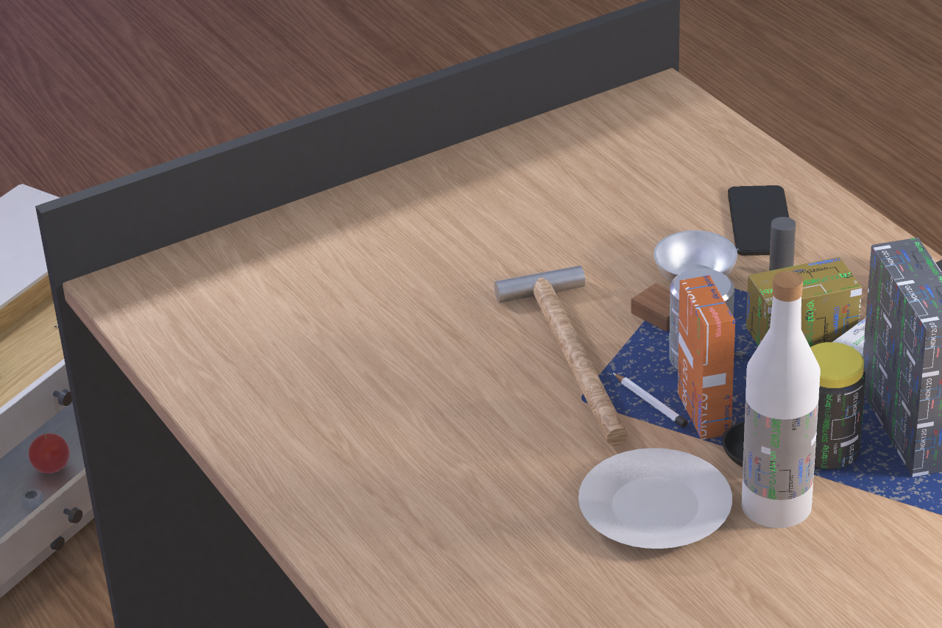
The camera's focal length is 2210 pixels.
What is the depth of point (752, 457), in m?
2.34
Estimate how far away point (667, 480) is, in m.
2.44
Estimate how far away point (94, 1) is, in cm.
547.1
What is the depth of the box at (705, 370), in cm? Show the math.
Physical size ≈ 18.5 cm
Endpoints: (705, 438), (707, 276)
Size in pixels = sqrt((707 - 705)^2 + (438 - 276)^2) = 162 px
Distance from the camera = focal length * physical size / size in pixels = 2210 * 18.5 / 162 = 252.4 cm
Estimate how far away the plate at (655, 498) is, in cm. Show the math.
Physical size ≈ 16.6 cm
Endpoints: (578, 498), (731, 498)
Size in pixels = 731 - 578 = 153 px
Distance from the camera = focal length * physical size / size in pixels = 2210 * 16.6 / 153 = 239.8 cm
